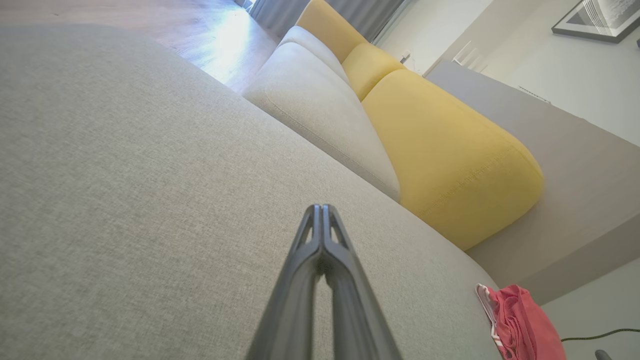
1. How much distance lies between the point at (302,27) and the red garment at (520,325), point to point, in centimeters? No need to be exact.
292cm
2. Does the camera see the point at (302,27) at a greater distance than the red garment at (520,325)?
yes
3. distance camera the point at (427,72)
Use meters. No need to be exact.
1.77m
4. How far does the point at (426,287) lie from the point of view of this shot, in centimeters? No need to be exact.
35cm
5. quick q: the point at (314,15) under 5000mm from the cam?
yes
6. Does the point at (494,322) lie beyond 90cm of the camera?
no
